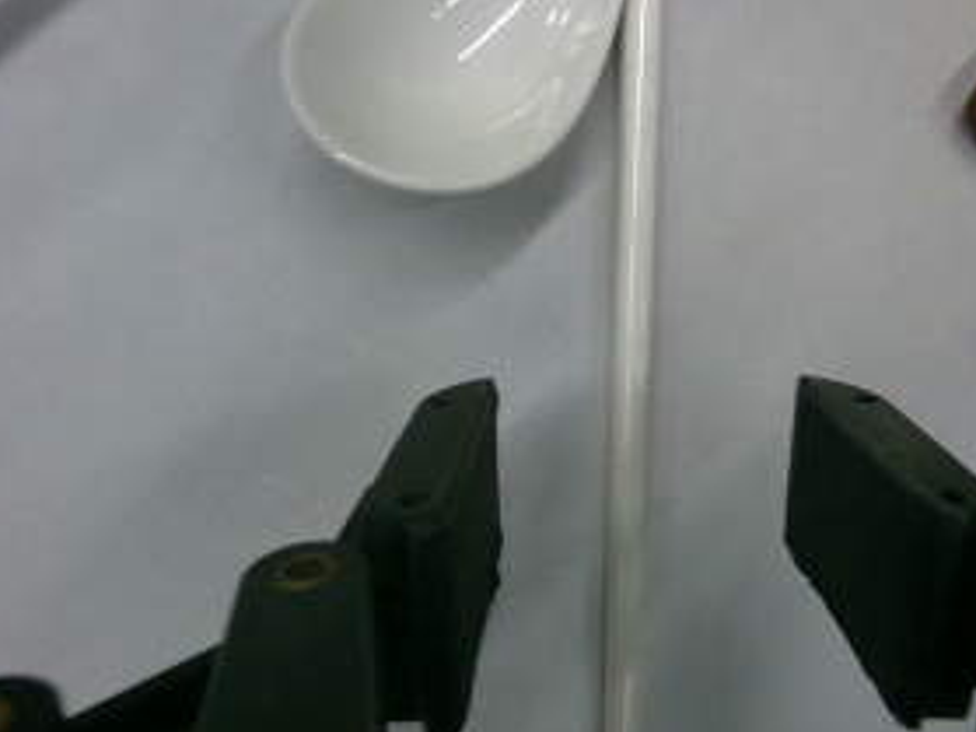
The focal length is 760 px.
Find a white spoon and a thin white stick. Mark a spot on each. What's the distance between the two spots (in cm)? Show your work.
White spoon: at (442, 57), depth ≈ 12.7 cm
Thin white stick: at (641, 8), depth ≈ 13.2 cm
Offset across the image ≈ 3.6 cm
Depth offset = 13.2 − 12.7 = 0.5 cm
Distance = √(offset across the image² + depth offset²) = √(3.6² + 0.5²) = 3.6 cm
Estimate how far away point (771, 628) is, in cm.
12.9
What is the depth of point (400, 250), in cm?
12.7
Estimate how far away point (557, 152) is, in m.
0.130
